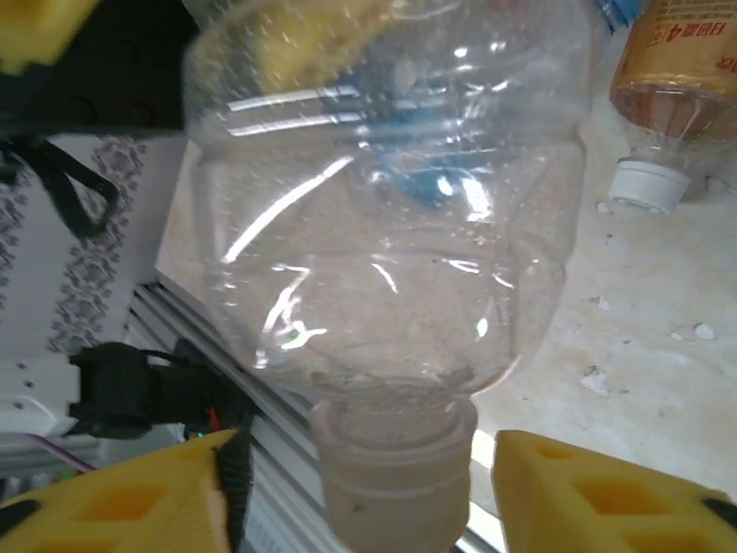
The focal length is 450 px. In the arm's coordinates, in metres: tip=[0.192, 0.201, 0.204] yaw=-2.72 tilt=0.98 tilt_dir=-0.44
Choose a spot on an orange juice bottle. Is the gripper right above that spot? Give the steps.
Orange juice bottle: at (674, 86)
Where the gripper would land: (636, 411)
Gap right in the image ≈ 0.046 m
Gap up in the image ≈ 0.133 m
Image right, in the arm's axes = (cos(yaw), sin(yaw)) = (cos(-2.72), sin(-2.72)) = (-0.912, -0.409)
Image up, in the arm's axes = (-sin(yaw), cos(yaw)) = (0.409, -0.912)
Move = gap right × image right + gap up × image up = 0.046 × (-0.912, -0.409) + 0.133 × (0.409, -0.912) = (0.012, -0.140) m
Goal = tip + move = (0.192, 0.201) + (0.012, -0.140) = (0.204, 0.061) m
Length of the move = √(0.012² + (-0.140)²) = 0.141 m
Lined up (within 0.02 m)? 0.141 ≥ 0.02, so no
